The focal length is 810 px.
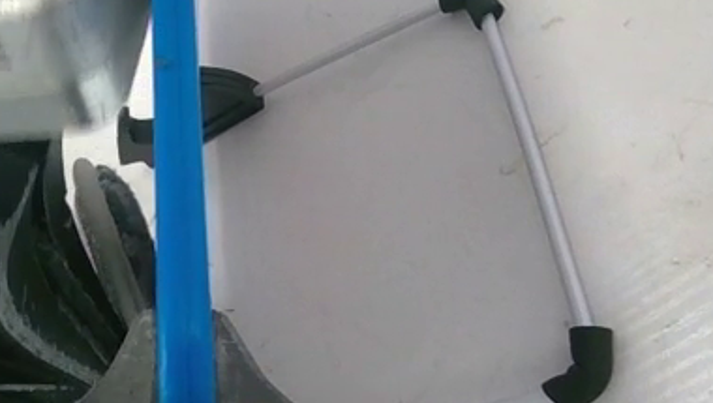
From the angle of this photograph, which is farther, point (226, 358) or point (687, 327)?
point (687, 327)

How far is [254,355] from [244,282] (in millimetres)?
30

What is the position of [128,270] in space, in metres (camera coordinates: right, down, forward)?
(-0.068, 0.021, 0.233)

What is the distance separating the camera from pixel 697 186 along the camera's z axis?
0.239 meters

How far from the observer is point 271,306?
11.71 inches

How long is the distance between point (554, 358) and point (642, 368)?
23 mm

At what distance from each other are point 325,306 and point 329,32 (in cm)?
11.7

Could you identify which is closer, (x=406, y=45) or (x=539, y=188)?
(x=539, y=188)

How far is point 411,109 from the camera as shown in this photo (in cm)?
29.9

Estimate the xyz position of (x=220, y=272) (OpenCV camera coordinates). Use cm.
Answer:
(-5.4, 2.8, 31.7)

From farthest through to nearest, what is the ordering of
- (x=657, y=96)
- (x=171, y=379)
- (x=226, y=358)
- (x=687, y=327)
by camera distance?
1. (x=657, y=96)
2. (x=687, y=327)
3. (x=226, y=358)
4. (x=171, y=379)

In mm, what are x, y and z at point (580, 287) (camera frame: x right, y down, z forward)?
(61, 25, 243)

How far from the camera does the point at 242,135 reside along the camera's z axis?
340 mm

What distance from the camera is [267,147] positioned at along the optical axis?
331 millimetres

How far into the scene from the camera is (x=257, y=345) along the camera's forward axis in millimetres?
294

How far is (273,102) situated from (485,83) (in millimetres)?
93

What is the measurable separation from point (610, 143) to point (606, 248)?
0.033m

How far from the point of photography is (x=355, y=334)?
0.903 ft

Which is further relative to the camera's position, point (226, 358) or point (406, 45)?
point (406, 45)

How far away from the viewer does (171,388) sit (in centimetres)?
9.3

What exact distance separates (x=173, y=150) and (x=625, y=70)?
7.58 inches

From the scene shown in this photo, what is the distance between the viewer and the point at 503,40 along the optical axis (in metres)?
0.291

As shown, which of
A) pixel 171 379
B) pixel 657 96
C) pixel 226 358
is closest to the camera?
pixel 171 379
